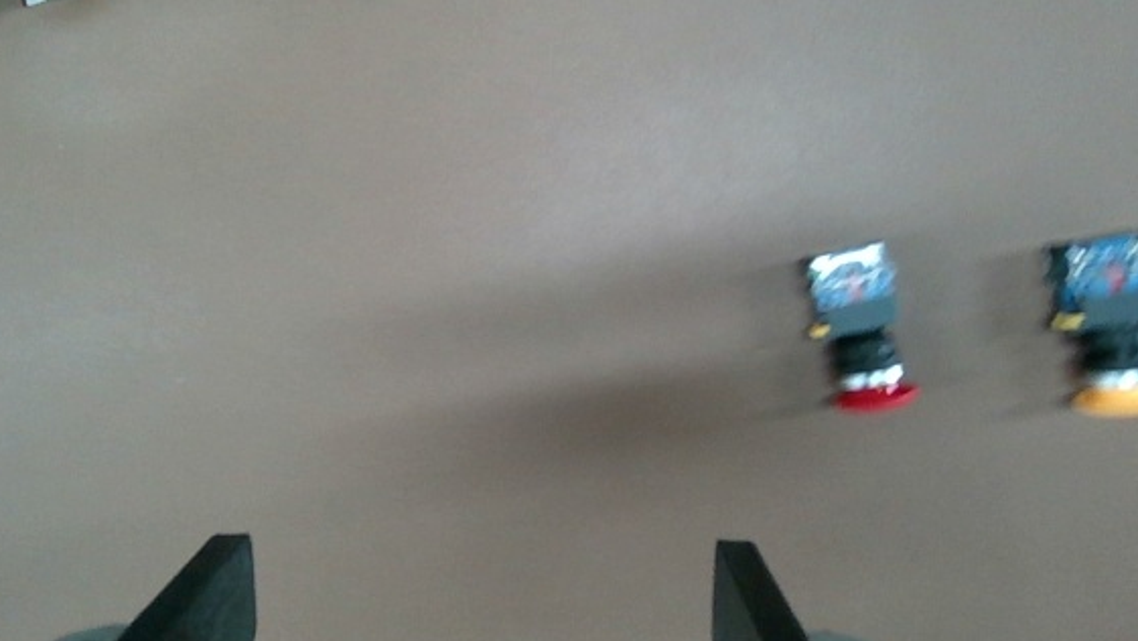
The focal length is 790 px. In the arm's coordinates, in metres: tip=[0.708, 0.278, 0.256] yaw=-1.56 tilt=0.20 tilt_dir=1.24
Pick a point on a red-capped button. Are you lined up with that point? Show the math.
Red-capped button: pixel (863, 333)
Going straight down, the gripper lands at: (609, 363)
Error right in the image ≈ 0.122 m
Error up in the image ≈ 0.019 m
Image right, in the arm's axes = (cos(yaw), sin(yaw)) = (cos(-1.56), sin(-1.56)) = (0.011, -1.000)
Image up, in the arm's axes = (-sin(yaw), cos(yaw)) = (1.000, 0.011)
Move = error right × image right + error up × image up = 0.122 × (0.011, -1.000) + 0.019 × (1.000, 0.011) = (0.020, -0.122) m
New position = tip + move = (0.708, 0.278) + (0.020, -0.122) = (0.728, 0.156) m
Distance to move = √(0.020² + (-0.122)²) = 0.124 m
Lined up (within 0.02 m)? 0.124 ≥ 0.02, so no
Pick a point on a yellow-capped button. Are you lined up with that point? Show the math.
Yellow-capped button: pixel (1112, 323)
Going straight down, the gripper lands at: (609, 363)
Error right in the image ≈ 0.227 m
Error up in the image ≈ 0.025 m
Image right, in the arm's axes = (cos(yaw), sin(yaw)) = (cos(-1.56), sin(-1.56)) = (0.011, -1.000)
Image up, in the arm's axes = (-sin(yaw), cos(yaw)) = (1.000, 0.011)
Move = error right × image right + error up × image up = 0.227 × (0.011, -1.000) + 0.025 × (1.000, 0.011) = (0.027, -0.227) m
New position = tip + move = (0.708, 0.278) + (0.027, -0.227) = (0.735, 0.051) m
Distance to move = √(0.027² + (-0.227)²) = 0.229 m
Lined up (within 0.02 m)? 0.229 ≥ 0.02, so no
